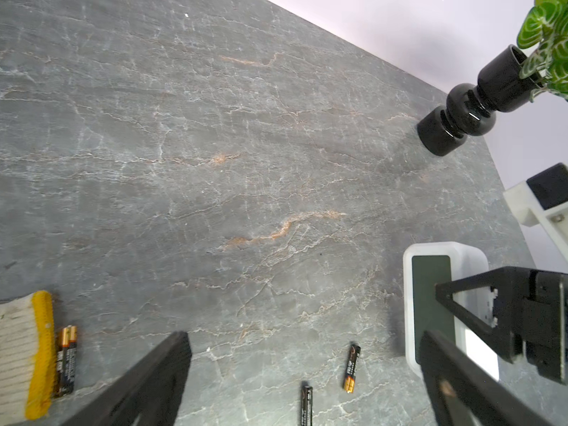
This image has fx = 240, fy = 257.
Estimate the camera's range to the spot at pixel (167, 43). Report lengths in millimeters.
333mm

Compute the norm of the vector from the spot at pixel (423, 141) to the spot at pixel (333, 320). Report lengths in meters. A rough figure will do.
0.41m

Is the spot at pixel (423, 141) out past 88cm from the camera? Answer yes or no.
no

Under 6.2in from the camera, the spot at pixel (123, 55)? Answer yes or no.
no

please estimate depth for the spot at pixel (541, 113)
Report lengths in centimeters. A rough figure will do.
55cm

